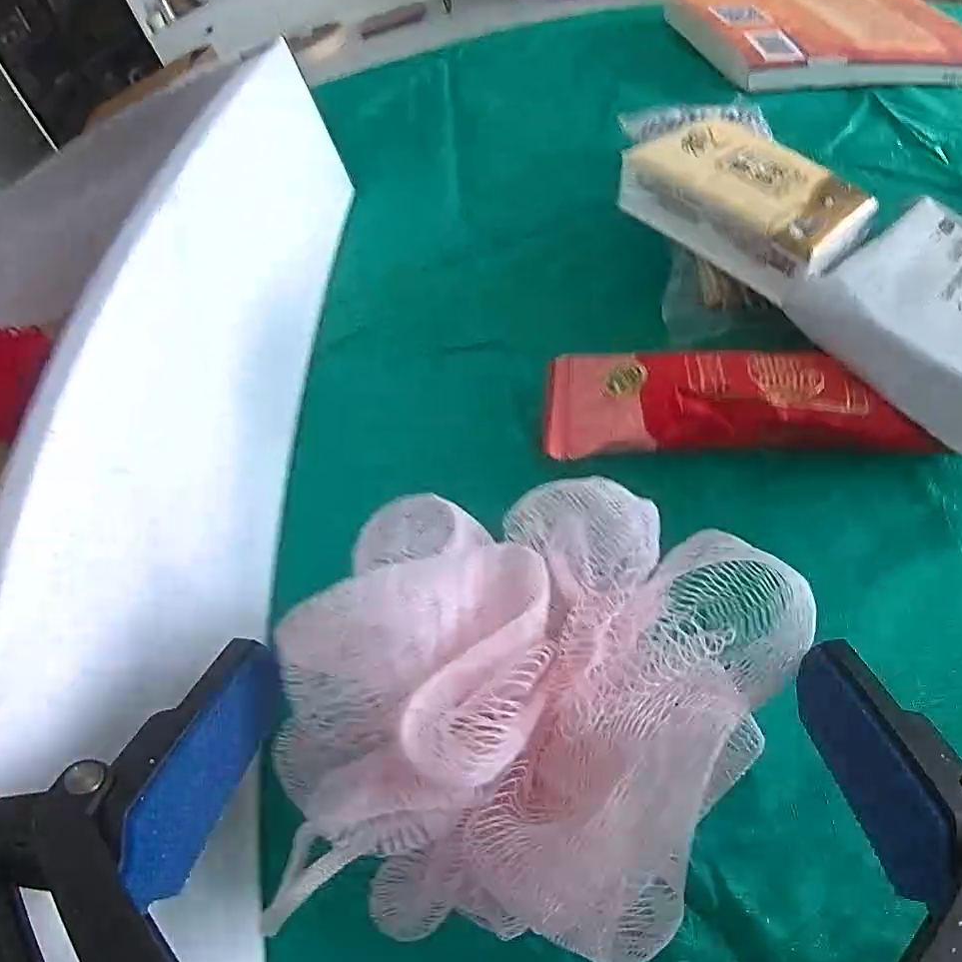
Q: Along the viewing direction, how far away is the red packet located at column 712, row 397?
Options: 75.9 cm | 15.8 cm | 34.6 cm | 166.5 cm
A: 15.8 cm
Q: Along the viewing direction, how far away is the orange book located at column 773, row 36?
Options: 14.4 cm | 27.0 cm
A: 27.0 cm
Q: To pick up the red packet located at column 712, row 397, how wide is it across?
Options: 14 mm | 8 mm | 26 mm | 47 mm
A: 26 mm
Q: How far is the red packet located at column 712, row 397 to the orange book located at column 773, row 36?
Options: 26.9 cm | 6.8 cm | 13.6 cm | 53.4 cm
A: 26.9 cm
